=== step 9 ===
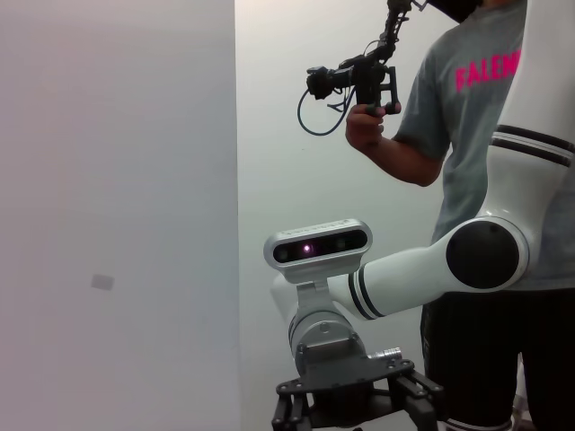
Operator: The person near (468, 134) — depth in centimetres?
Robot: 111
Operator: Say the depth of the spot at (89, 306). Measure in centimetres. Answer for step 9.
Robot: 83
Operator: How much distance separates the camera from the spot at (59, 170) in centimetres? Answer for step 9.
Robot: 84
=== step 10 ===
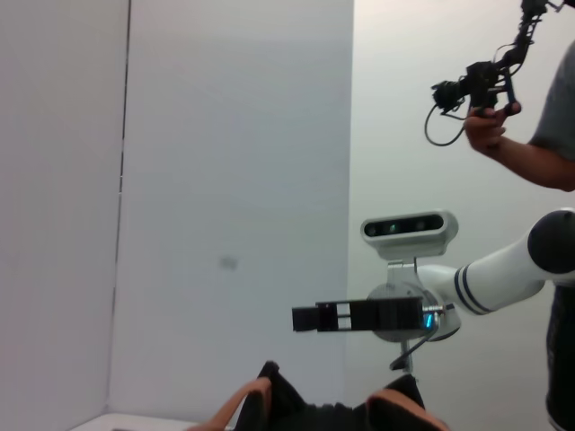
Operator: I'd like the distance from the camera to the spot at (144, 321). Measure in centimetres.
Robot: 96
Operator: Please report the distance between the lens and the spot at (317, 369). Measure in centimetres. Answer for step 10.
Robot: 93
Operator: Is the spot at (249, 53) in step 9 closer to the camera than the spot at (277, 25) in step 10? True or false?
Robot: False
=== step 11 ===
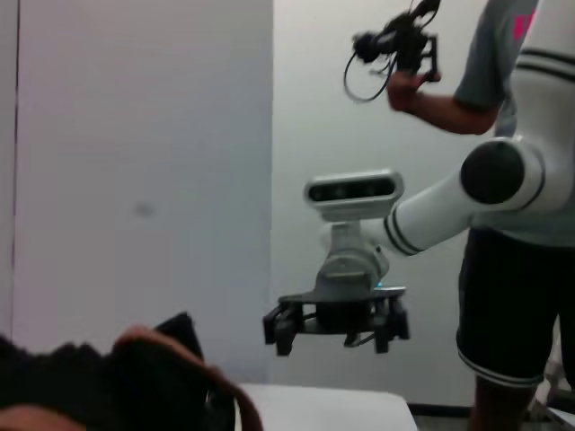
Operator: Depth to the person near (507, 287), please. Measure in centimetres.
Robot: 120
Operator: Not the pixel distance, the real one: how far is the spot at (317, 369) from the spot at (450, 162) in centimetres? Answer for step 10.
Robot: 196
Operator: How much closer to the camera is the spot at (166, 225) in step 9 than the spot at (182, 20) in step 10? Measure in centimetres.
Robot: 14
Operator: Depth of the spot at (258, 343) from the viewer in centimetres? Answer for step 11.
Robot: 90
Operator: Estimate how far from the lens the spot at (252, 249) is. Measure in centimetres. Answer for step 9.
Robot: 276
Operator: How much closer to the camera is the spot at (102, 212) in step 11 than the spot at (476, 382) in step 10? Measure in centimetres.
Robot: 158
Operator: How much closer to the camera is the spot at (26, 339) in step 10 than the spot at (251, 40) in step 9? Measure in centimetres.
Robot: 198
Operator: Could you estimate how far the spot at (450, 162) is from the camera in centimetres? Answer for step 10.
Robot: 266
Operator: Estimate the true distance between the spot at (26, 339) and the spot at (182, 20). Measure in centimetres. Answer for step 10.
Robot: 61
